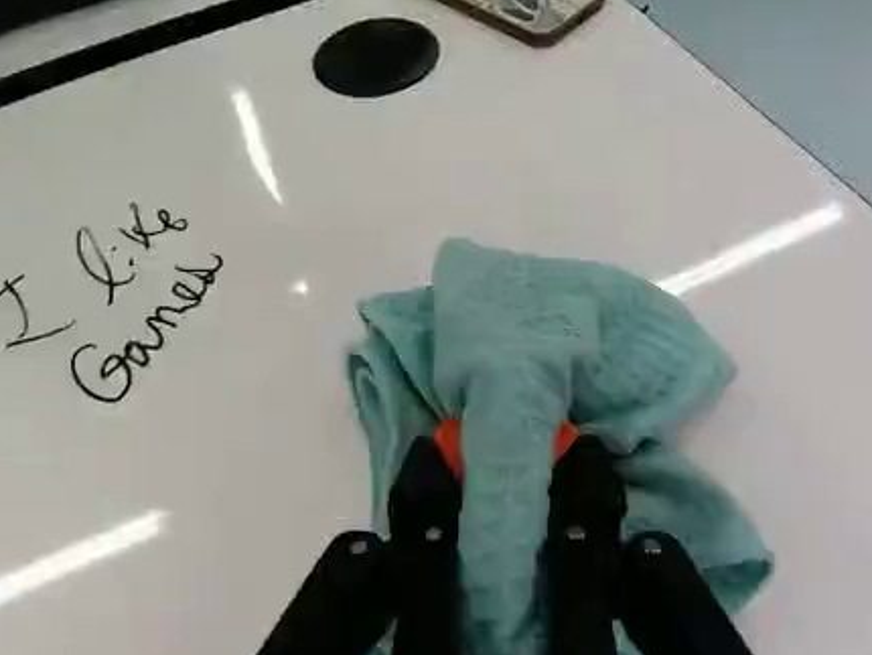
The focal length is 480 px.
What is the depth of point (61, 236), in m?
0.277
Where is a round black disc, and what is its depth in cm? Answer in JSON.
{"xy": [376, 57], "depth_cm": 33.8}
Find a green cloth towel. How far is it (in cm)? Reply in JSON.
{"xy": [471, 343], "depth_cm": 15.4}
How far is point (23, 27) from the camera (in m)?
0.376
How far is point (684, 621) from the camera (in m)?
0.104
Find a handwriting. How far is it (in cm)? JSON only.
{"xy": [11, 282], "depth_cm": 26.2}
